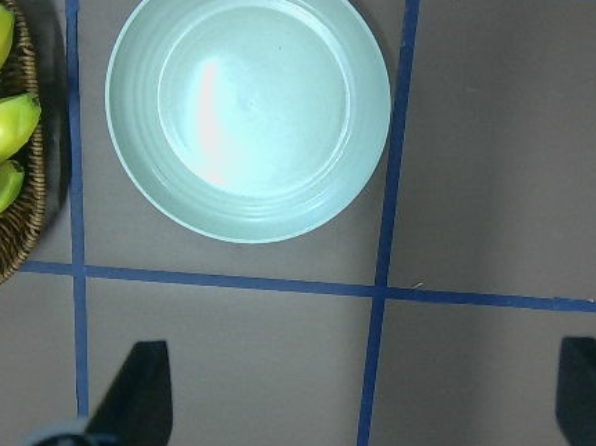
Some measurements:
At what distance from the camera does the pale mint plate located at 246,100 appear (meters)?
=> 0.46 m.
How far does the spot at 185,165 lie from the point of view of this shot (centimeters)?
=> 48 cm.
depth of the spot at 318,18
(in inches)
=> 17 in.
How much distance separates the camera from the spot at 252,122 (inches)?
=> 18 in.
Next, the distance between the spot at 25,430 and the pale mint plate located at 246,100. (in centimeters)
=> 35 cm.
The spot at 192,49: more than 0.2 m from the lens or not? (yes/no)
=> Yes.
